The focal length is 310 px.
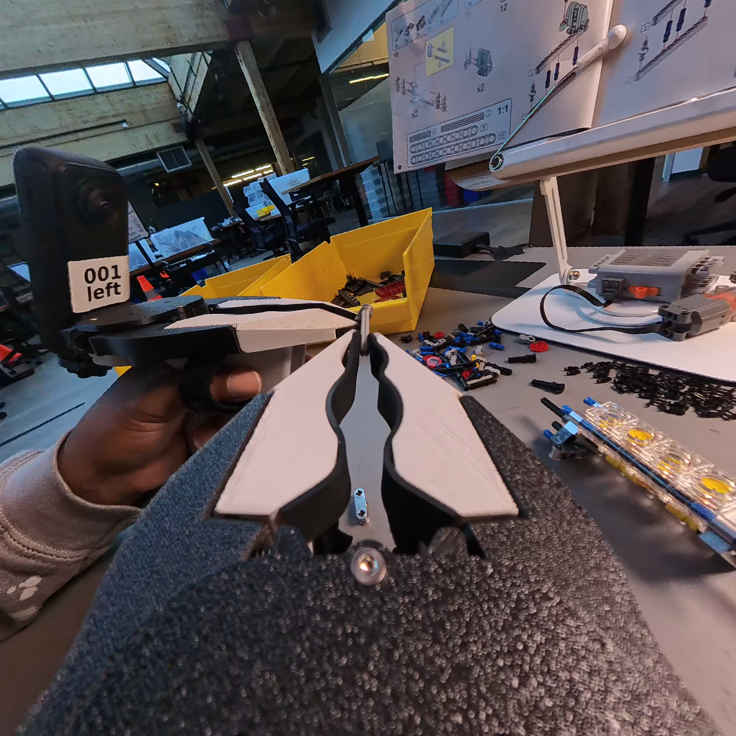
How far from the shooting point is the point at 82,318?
0.590 feet

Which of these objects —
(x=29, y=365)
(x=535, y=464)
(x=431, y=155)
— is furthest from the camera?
(x=29, y=365)

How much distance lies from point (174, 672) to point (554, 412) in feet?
0.76

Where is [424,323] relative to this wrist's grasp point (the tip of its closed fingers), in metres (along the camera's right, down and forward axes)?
(0.076, -0.046, 0.268)

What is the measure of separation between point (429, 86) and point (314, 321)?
274mm

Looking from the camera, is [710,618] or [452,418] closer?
[452,418]

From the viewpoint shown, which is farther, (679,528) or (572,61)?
(572,61)

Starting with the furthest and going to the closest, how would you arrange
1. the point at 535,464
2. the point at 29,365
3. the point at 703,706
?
the point at 29,365, the point at 703,706, the point at 535,464

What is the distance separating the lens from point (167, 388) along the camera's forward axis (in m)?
0.17

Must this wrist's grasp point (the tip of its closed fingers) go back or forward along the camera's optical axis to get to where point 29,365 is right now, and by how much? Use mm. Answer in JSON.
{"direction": "forward", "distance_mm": 3962}

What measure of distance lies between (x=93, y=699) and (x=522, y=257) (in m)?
0.60

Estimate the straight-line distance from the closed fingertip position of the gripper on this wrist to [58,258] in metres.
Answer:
0.17

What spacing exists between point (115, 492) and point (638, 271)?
17.73 inches

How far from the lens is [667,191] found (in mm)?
2510

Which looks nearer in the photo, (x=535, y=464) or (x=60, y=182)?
(x=535, y=464)

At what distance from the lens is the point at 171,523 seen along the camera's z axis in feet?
0.20

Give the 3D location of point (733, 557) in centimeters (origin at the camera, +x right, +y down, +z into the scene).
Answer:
(14.8, 7.7, 12.5)

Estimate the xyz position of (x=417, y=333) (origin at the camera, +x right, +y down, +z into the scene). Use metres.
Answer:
(0.065, -0.046, 0.405)

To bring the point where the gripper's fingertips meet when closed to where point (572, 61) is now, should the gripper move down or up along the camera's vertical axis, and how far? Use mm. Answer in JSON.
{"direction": "up", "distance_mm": 199}

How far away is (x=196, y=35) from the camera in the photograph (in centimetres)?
396.6

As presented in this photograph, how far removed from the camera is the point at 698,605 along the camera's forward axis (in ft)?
0.43

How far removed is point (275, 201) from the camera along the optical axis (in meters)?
3.29

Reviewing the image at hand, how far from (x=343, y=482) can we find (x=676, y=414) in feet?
0.81

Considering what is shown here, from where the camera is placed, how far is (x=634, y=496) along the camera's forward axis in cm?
17.2

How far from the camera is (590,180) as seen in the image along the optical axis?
212.5 centimetres

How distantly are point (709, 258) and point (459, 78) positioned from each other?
26.7cm

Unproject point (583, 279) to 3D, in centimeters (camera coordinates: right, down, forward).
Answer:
(26.5, -10.9, 38.0)
